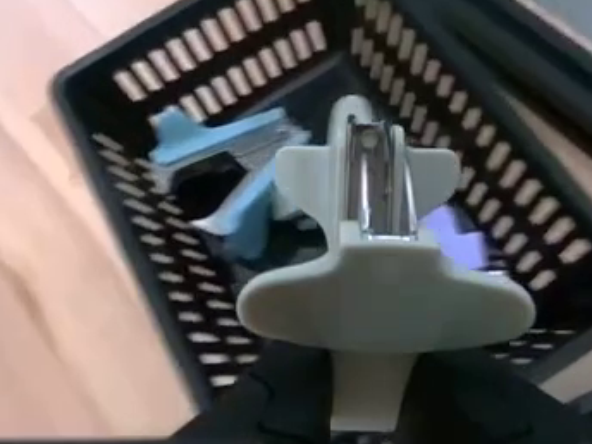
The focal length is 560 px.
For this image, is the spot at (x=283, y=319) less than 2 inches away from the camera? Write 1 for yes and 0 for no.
0

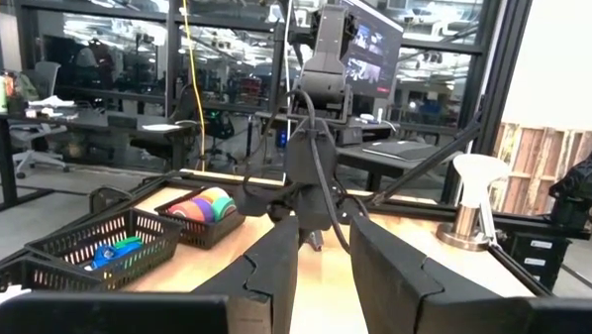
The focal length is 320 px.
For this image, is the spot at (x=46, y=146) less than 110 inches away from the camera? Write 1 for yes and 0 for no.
0

